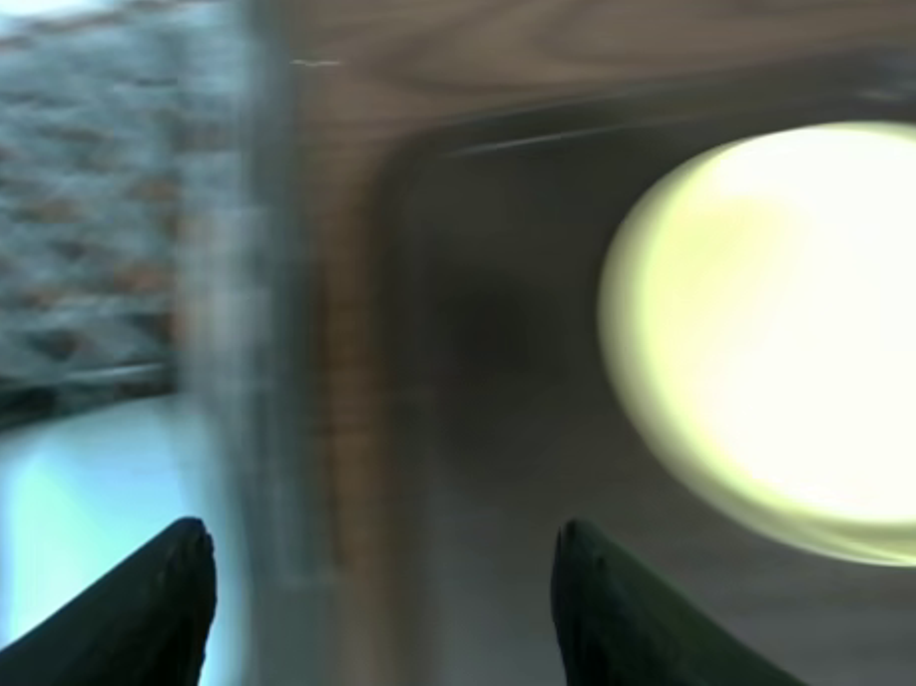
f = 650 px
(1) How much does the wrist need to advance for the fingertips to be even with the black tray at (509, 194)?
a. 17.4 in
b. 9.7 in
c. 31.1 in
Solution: b. 9.7 in
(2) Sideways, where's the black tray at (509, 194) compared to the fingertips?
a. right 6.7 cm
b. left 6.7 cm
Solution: a. right 6.7 cm
